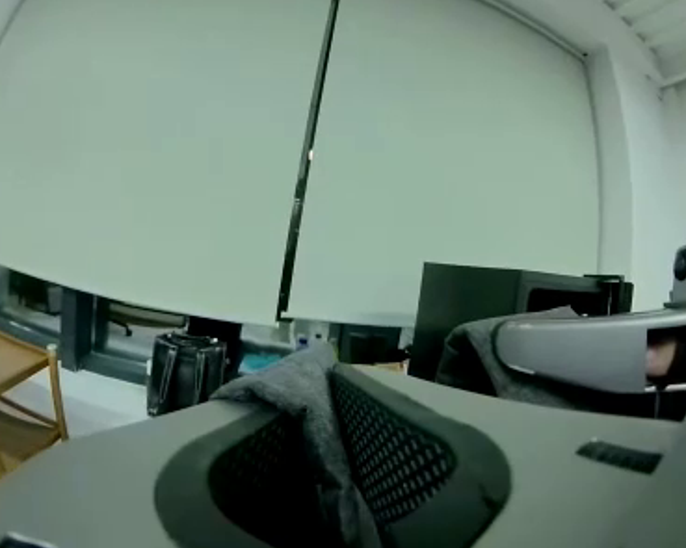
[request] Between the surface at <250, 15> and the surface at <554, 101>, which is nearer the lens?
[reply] surface at <250, 15>
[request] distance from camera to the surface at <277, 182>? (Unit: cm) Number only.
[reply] 89.4
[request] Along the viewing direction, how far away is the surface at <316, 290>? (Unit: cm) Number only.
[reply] 97.0
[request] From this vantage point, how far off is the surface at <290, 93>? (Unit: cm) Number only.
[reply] 86.6
